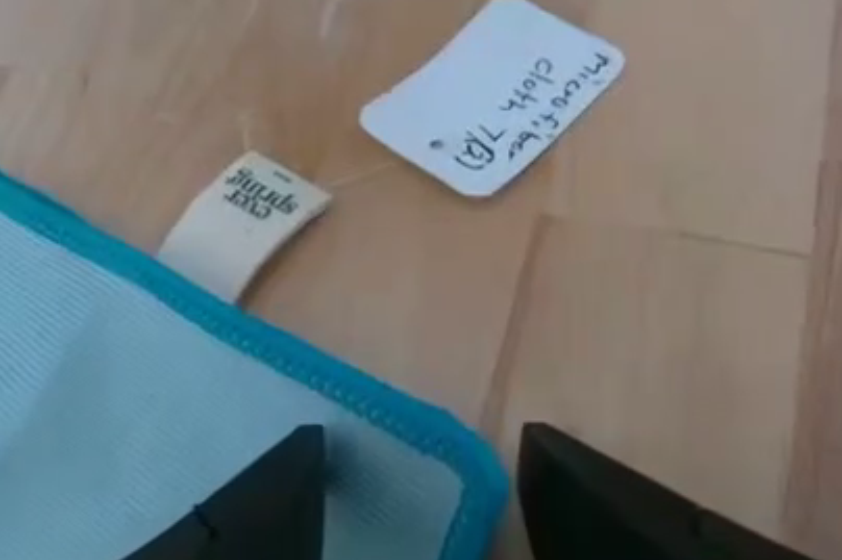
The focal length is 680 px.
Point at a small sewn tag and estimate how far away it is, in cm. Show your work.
Pixel: (259, 202)
Edge pixels: (188, 276), (290, 171)
Size in pixels = sqrt((290 - 188)**2 + (276 - 171)**2) = 146 px
True size ~ 2.9 cm
Depth = focal length * true size / size in pixels = 680 * 2.9 / 146 = 13.5 cm
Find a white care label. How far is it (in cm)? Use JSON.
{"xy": [472, 117], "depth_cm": 13.2}
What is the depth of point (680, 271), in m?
0.112
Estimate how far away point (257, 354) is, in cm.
11.9
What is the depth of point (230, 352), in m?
0.122
